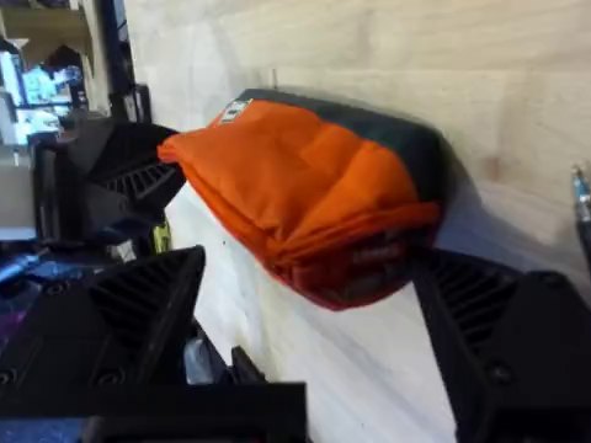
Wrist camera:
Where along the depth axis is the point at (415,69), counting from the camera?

21.5 centimetres

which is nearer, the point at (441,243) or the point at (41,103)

the point at (441,243)

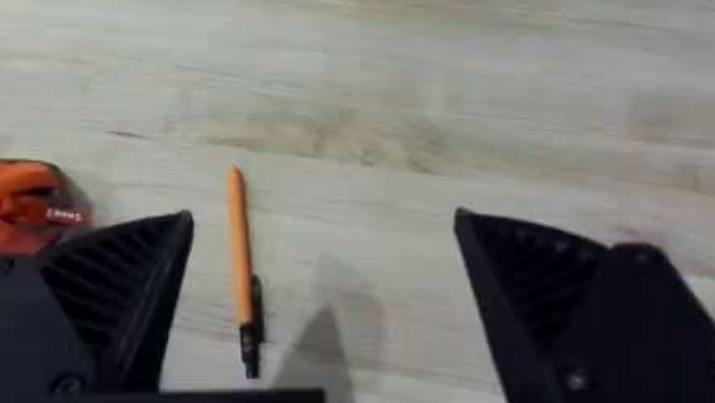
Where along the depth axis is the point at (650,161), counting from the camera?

41.3 centimetres

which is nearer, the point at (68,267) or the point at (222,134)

the point at (68,267)

